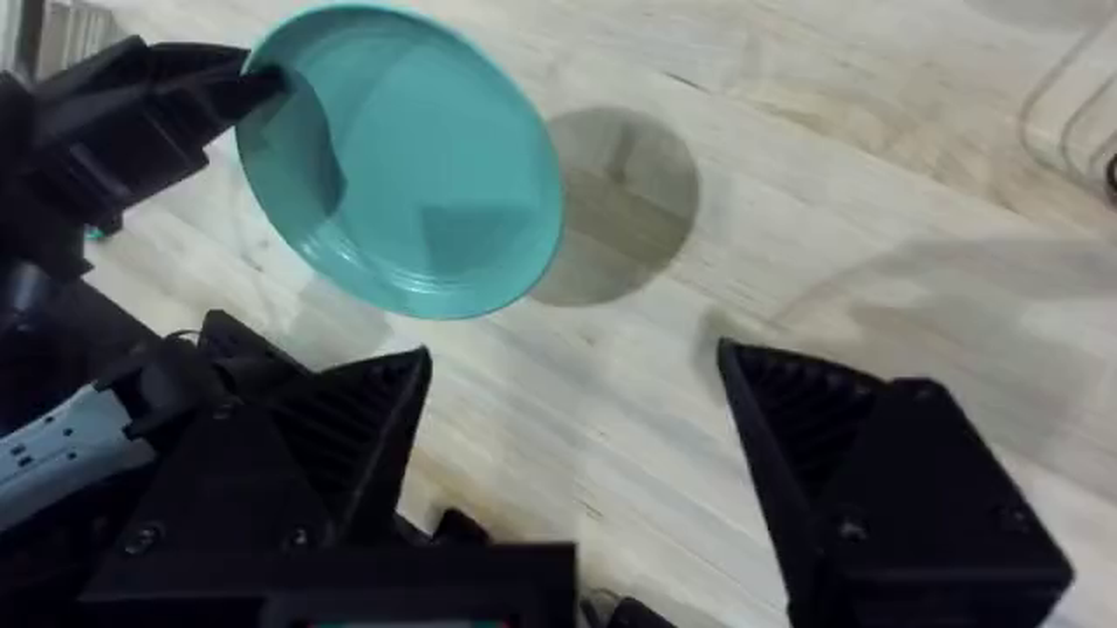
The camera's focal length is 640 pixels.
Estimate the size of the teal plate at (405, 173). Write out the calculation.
Physical span ≈ 17.0 cm
Edge pixels: (271, 34), (528, 290)
Span in pixels = sqrt((528 - 271)^2 + (290 - 34)^2) = 363 px
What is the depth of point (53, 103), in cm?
25.9
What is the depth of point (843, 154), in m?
0.44
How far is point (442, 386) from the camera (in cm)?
57.0
